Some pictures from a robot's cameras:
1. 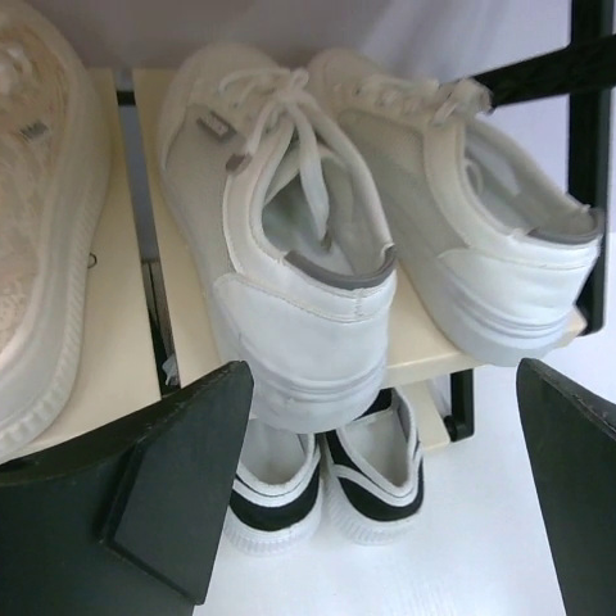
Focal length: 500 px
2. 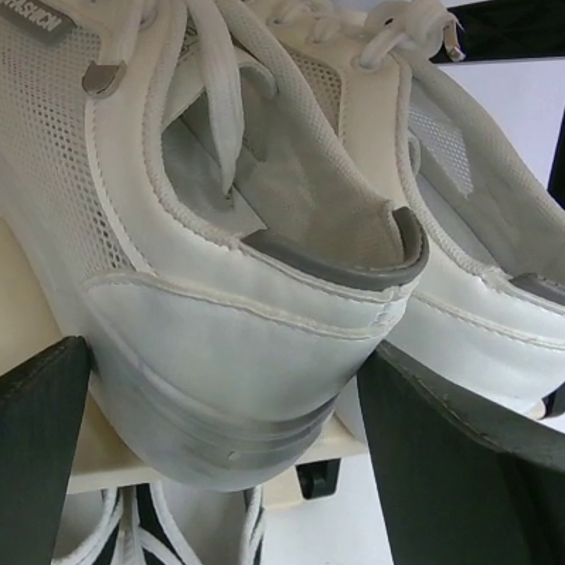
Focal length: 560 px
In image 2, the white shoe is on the right.
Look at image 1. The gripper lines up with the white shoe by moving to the left.
